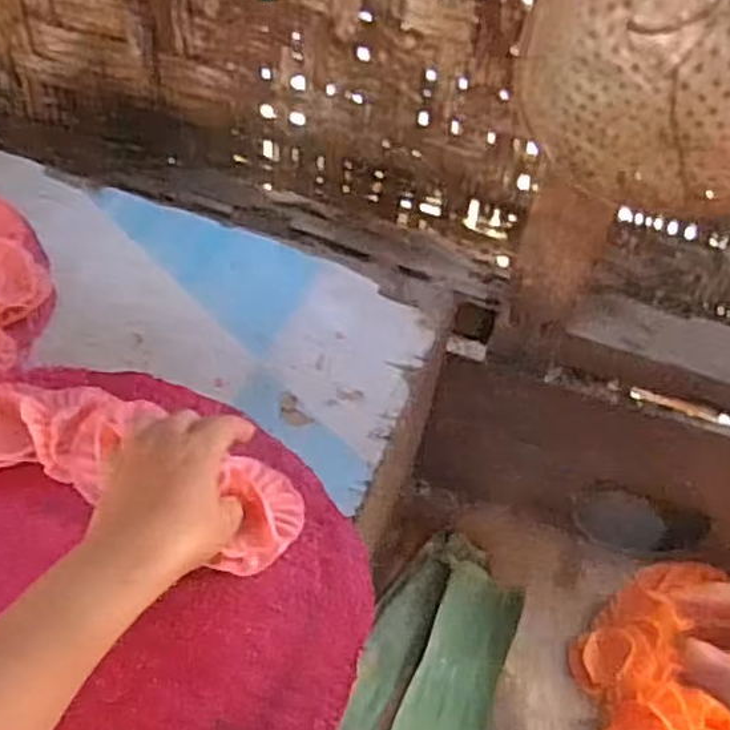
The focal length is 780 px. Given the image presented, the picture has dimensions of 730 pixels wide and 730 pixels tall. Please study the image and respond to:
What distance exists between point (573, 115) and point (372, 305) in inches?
7.02

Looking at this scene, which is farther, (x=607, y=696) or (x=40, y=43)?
(x=40, y=43)

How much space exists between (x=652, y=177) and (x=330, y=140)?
381mm

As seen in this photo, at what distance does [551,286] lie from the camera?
680 millimetres

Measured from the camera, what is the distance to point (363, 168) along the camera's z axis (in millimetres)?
837

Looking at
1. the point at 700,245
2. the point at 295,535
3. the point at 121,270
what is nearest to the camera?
the point at 295,535

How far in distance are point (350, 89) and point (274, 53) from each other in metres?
0.075

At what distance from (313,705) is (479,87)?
1.823 ft

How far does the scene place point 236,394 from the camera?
544 mm

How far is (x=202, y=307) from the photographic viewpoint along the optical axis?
0.597 meters

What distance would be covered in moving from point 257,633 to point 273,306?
0.264 meters

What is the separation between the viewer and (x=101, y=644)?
331 mm

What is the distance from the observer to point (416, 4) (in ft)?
2.354

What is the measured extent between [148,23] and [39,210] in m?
0.253

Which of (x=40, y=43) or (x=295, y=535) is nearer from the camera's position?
(x=295, y=535)

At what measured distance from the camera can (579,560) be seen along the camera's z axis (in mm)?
760

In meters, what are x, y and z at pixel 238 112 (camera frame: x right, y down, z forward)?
(-0.129, -0.234, 0.840)

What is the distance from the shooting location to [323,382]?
1.847ft

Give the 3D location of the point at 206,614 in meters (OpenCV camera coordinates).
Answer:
(-0.092, 0.144, 0.425)

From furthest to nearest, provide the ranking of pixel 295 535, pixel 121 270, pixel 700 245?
pixel 700 245, pixel 121 270, pixel 295 535

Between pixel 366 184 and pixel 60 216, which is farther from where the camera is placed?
pixel 366 184

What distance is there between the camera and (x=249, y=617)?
427 millimetres

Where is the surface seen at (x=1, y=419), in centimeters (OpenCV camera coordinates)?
(-23.2, 3.7, 48.9)
